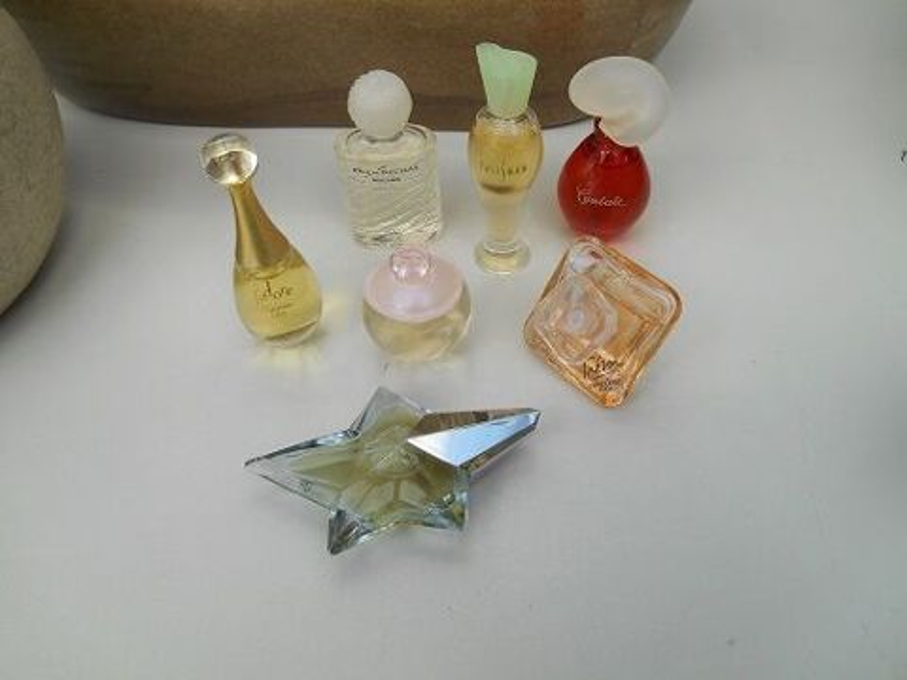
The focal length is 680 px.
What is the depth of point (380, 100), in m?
0.214
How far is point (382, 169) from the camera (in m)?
0.228
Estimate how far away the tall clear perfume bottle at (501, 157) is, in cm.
22.0
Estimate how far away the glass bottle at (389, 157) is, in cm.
23.9
